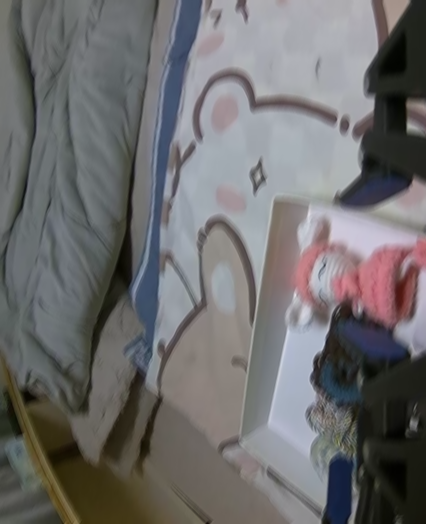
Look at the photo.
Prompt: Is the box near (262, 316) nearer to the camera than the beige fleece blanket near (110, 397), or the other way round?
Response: box

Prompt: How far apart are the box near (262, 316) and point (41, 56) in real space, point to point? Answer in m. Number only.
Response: 0.805

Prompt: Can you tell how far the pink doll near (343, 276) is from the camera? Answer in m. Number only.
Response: 0.235

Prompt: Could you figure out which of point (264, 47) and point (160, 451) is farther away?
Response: point (160, 451)

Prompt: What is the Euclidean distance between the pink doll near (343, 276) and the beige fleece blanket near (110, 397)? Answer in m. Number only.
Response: 0.576

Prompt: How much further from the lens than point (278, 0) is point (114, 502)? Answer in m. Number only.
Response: 0.541

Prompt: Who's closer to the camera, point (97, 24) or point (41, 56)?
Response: point (97, 24)

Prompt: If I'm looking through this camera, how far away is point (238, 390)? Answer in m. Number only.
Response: 0.445

